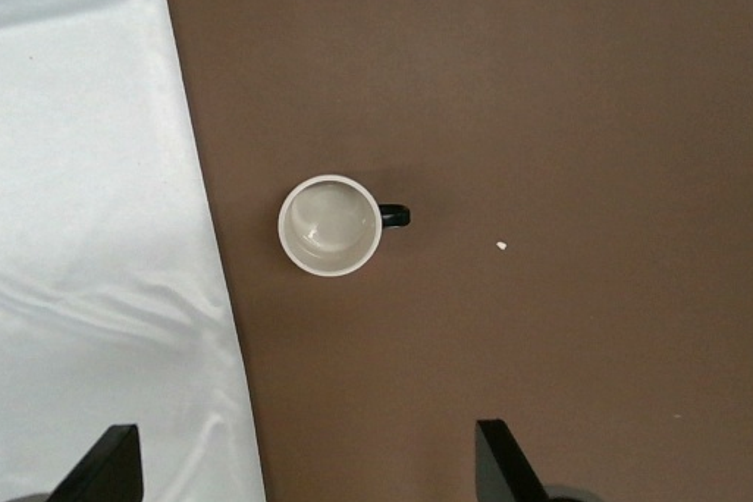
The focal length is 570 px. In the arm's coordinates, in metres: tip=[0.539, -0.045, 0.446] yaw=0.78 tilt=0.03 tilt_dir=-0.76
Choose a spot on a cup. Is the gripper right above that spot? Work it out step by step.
Cup: at (332, 222)
Going straight down, the gripper lands at: (332, 218)
Gap right in the picture ≈ -0.001 m
Gap up in the picture ≈ -0.004 m
Picture right, in the arm's axes = (cos(yaw), sin(yaw)) = (cos(0.78), sin(0.78)) = (0.711, 0.703)
Picture up, in the arm's axes = (-sin(yaw), cos(yaw)) = (-0.703, 0.711)
Move = gap right × picture right + gap up × picture up = -0.001 × (0.711, 0.703) + (-0.004) × (-0.703, 0.711) = (0.002, -0.004) m
Target = tip + move = (0.539, -0.045) + (0.002, -0.004) = (0.541, -0.049) m
Distance to move = √(0.002² + (-0.004)²) = 0.004 m
Lined up (within 0.02 m)? 0.004 < 0.02, so yes
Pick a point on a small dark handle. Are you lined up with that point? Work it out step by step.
Small dark handle: at (397, 215)
Going straight down, the gripper lands at: (332, 218)
Gap right in the picture ≈ 0.063 m
Gap up in the picture ≈ 0.011 m
Picture right, in the arm's axes = (cos(yaw), sin(yaw)) = (cos(0.78), sin(0.78)) = (0.711, 0.703)
Picture up, in the arm's axes = (-sin(yaw), cos(yaw)) = (-0.703, 0.711)
Move = gap right × picture right + gap up × picture up = 0.063 × (0.711, 0.703) + 0.011 × (-0.703, 0.711) = (0.037, 0.052) m
Target = tip + move = (0.539, -0.045) + (0.037, 0.052) = (0.576, 0.007) m
Distance to move = √(0.037² + 0.052²) = 0.064 m
Lined up (within 0.02 m)? 0.064 ≥ 0.02, so no
